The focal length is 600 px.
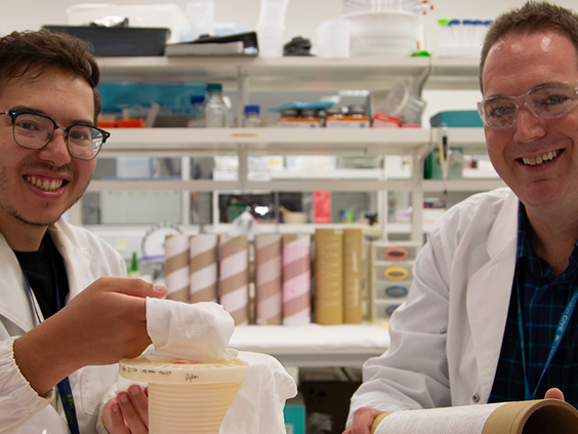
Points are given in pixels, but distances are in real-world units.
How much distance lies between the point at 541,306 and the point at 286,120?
58.9 inches

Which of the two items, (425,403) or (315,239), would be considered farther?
(315,239)

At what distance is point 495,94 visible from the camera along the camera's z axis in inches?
50.1

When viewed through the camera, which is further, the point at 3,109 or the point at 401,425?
the point at 3,109

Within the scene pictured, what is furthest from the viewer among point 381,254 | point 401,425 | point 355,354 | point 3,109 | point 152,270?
point 152,270

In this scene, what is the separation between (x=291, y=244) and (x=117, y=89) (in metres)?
1.06

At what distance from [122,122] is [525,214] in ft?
5.61

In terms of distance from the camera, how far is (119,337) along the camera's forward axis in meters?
0.77

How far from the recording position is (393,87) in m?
2.77

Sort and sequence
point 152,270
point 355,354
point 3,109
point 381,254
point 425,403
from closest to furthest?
1. point 3,109
2. point 425,403
3. point 355,354
4. point 381,254
5. point 152,270

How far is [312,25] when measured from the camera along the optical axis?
199 inches

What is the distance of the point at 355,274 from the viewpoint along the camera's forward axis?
8.18 ft

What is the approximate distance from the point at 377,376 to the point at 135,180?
183 centimetres

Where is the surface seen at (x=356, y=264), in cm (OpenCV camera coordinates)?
(28, 20, 249)

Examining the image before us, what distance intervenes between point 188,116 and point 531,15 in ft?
5.43

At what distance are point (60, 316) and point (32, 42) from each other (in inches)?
25.2

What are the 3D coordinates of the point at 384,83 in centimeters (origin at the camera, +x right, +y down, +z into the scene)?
(48, -66, 298)

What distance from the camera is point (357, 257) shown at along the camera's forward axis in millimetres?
2489

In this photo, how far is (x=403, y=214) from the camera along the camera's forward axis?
511 cm

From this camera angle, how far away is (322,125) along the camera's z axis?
8.52 feet

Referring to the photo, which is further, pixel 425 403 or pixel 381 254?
pixel 381 254

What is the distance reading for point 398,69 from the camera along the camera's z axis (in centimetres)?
273

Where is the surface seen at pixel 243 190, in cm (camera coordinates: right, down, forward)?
(-21, -12, 277)
